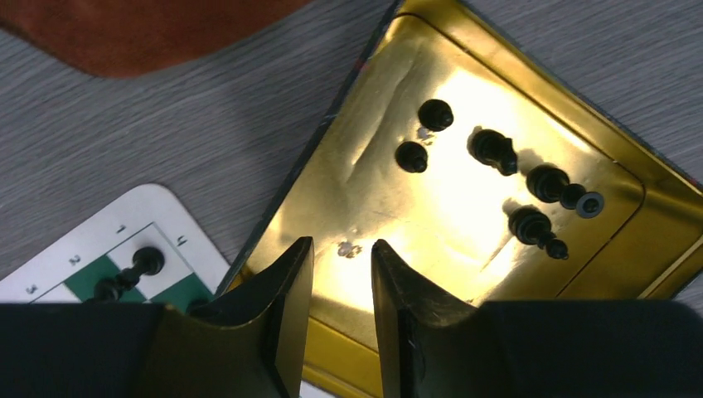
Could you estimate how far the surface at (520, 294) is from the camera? ~21 centimetres
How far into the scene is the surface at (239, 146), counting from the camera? ~19 centimetres
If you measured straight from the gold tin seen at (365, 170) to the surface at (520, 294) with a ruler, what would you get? ~12 centimetres
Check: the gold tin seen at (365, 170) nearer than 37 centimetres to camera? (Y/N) Y
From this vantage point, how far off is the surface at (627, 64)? ~18 centimetres
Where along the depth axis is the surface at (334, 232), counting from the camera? ~20 centimetres
